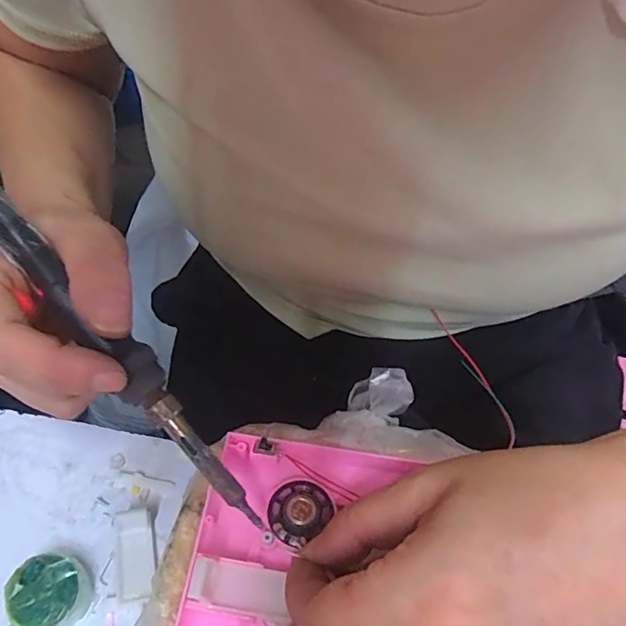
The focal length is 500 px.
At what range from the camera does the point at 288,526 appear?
0.202m

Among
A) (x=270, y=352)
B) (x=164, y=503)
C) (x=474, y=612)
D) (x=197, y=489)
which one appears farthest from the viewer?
(x=270, y=352)

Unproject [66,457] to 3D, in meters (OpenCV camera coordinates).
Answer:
(-0.132, 0.079, 0.251)

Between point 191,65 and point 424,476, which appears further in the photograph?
point 191,65

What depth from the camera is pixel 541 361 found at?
37.5 cm

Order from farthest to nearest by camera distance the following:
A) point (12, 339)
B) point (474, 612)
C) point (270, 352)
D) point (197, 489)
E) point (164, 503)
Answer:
point (270, 352) → point (164, 503) → point (197, 489) → point (12, 339) → point (474, 612)

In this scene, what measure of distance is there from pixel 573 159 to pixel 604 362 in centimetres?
27.0

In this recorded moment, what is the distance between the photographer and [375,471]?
0.742 ft

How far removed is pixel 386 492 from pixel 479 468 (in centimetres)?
3.5

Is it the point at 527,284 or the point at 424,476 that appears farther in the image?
the point at 527,284

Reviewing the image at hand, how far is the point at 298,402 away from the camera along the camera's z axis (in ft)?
1.407

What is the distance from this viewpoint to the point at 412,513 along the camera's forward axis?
168 mm

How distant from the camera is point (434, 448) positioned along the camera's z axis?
223mm

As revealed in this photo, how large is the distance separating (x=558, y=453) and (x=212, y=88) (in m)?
0.187

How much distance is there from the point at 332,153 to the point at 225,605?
183mm

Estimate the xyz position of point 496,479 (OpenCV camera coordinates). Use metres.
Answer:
(0.057, 0.053, 0.154)

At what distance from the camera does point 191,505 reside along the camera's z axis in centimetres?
20.1

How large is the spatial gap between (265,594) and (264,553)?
1.8 centimetres

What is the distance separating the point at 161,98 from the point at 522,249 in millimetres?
173

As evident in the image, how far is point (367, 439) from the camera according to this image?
227mm

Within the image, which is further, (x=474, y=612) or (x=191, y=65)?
(x=191, y=65)

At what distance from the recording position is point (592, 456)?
0.516 ft

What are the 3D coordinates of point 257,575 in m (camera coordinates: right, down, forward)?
(-0.022, 0.106, 0.186)
